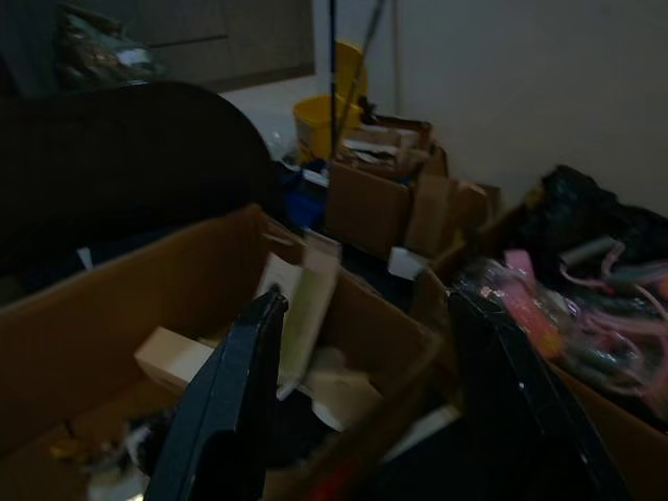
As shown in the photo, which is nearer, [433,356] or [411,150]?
[433,356]

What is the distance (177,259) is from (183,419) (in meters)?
0.484

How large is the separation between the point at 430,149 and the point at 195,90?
84.4 cm

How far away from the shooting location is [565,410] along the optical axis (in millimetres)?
70

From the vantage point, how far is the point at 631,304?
0.686 m

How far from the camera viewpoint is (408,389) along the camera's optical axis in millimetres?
373

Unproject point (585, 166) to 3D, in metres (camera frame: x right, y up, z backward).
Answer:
(0.537, 0.175, -0.933)

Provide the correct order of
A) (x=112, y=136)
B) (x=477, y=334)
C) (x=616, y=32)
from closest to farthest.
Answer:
(x=477, y=334) < (x=112, y=136) < (x=616, y=32)

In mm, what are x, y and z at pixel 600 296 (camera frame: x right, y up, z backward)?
(447, -86, -729)

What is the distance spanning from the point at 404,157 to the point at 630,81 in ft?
1.687

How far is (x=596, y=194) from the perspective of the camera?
0.857 m

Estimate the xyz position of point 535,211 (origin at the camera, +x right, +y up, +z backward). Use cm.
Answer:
(41.3, 7.4, -89.6)

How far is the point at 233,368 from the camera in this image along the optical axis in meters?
0.076

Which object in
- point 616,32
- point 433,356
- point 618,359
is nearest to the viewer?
point 433,356

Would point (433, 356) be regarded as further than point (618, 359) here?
No

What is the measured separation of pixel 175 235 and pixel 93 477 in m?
0.277

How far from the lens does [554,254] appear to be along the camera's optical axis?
0.816 metres

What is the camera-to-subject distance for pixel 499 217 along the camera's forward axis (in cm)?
91.8

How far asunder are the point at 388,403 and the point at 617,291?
0.552 meters

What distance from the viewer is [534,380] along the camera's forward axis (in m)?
0.074

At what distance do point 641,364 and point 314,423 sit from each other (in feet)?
1.593

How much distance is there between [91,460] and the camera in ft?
1.555

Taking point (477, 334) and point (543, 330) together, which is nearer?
point (477, 334)
